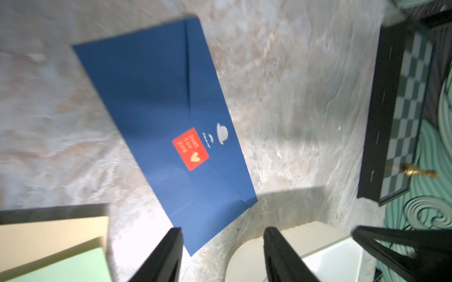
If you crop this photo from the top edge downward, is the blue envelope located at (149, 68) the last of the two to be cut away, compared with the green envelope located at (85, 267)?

no

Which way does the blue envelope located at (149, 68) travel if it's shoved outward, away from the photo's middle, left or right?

left

